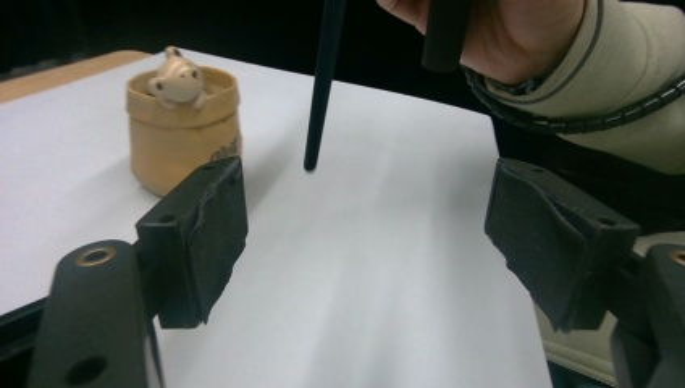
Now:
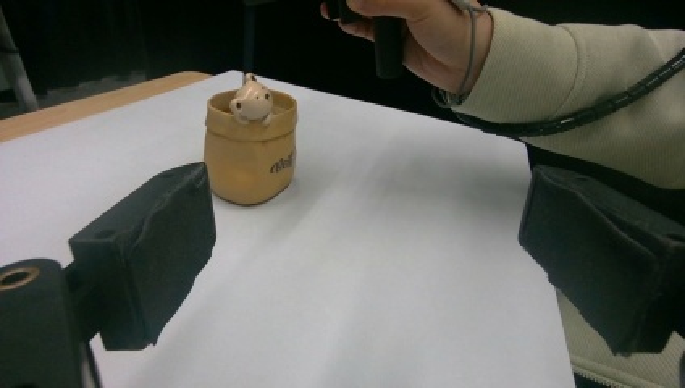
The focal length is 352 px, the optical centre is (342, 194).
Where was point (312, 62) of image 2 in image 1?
[266, 38]
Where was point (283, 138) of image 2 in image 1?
[222, 122]
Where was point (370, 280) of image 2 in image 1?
[328, 278]
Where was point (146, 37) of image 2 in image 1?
[79, 15]
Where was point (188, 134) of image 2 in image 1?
[119, 123]
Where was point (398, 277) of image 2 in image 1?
[359, 272]
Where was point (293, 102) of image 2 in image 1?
[232, 80]
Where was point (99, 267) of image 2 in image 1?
on the gripper
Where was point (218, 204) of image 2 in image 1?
[153, 202]
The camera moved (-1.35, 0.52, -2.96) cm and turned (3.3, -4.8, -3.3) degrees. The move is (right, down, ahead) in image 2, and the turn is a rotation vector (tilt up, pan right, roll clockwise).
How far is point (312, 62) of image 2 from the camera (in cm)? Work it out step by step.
In image 1: (266, 38)
Lens distortion: small
With the camera's turn undone = (266, 38) rotated by (-3.3, 4.8, 3.3) degrees = (306, 60)
Shift in x = 306 - 312 = -6 px, too small to triangulate
Estimated depth ≈ 93.4 cm
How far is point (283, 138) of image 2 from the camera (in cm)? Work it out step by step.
In image 1: (222, 122)
Lens distortion: small
With the camera's turn undone = (222, 122) rotated by (-3.3, 4.8, 3.3) degrees = (259, 139)
Shift in x = 259 - 283 = -24 px
Pixels from centre = 259 - 342 = -83 px
Depth = (focal length · move right - pixels from centre · move ahead) / shift = (352 · (-1.35) - (-83) · (-2.96)) / (-24) = (-475.2 - 245.68) / (-24) = -720.88 / (-24) = 30.0 cm
